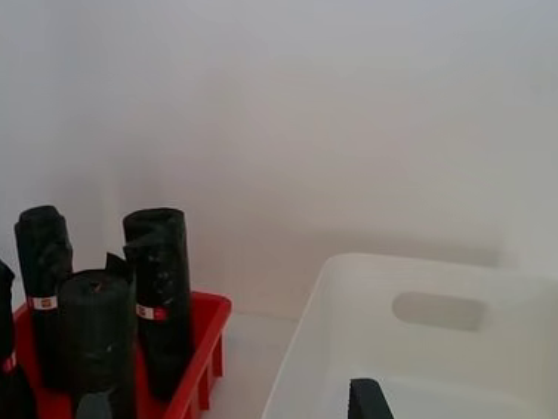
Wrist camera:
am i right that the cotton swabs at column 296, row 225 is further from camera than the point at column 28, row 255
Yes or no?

I don't see any cotton swabs in this image.

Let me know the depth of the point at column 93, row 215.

0.623 metres

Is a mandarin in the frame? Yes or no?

No

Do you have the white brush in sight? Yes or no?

No

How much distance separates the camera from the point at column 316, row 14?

0.512 metres

